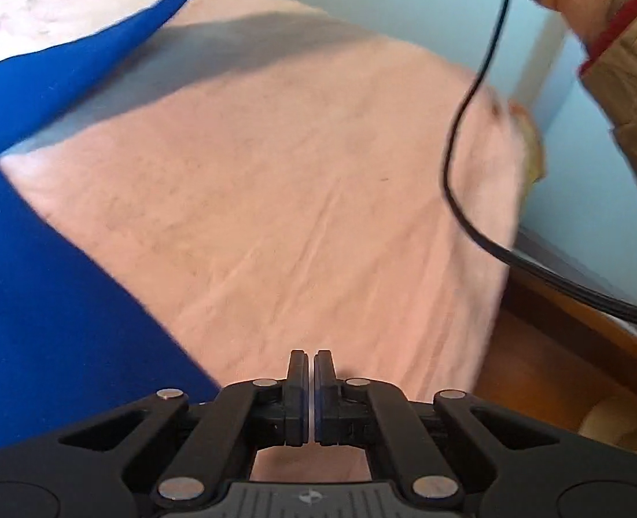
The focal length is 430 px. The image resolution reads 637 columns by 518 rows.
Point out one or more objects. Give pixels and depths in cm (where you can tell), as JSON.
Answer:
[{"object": "black cable", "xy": [446, 174]}, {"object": "pink bed", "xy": [286, 162], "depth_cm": 25.7}]

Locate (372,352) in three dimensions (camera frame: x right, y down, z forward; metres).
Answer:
(0.025, 0.042, 0.190)

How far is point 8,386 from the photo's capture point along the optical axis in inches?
5.64

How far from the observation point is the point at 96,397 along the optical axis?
0.153 meters

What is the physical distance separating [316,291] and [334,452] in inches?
3.01

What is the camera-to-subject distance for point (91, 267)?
18.8cm

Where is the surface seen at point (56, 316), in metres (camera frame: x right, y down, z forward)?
(-0.118, 0.026, 0.168)

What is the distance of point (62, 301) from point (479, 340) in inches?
7.97

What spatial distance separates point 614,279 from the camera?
2.606 ft

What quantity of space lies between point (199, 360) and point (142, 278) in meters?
0.051

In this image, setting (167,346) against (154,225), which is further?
(154,225)

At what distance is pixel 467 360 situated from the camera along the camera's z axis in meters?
0.197

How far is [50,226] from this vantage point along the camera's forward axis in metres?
0.199

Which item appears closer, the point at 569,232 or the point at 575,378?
the point at 569,232

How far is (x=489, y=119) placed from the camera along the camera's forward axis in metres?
0.340

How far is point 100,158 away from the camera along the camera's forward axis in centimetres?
23.7

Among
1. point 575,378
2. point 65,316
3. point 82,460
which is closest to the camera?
point 82,460

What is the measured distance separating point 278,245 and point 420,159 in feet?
0.410
